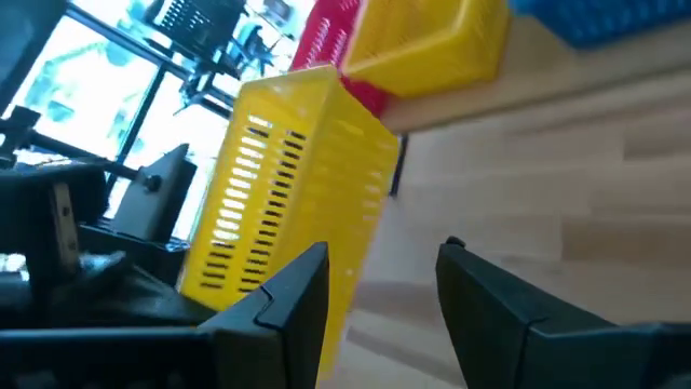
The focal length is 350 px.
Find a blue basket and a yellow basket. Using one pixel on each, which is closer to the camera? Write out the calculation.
Blue basket: at (588, 22), depth ≈ 18.8 cm
Yellow basket: at (425, 49), depth ≈ 22.0 cm
Comparison: 18.8 < 22.0
Closer to the camera: blue basket
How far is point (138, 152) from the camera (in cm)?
314.6
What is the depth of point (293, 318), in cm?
6.2
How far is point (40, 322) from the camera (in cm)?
18.3
